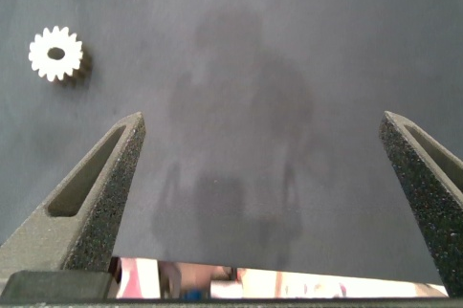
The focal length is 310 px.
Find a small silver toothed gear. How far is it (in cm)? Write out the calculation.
Pixel: (60, 58)
Opposite edges: (36, 70), (81, 43)
Apparent size = sqrt((81 - 36)**2 + (70 - 43)**2) = 52 px
Real size ~ 4.1 cm
Depth = focal length * real size / apparent size = 310 * 4.1 / 52 = 24.4 cm
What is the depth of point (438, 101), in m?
0.300
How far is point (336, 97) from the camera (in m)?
0.291
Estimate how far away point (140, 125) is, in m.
0.121
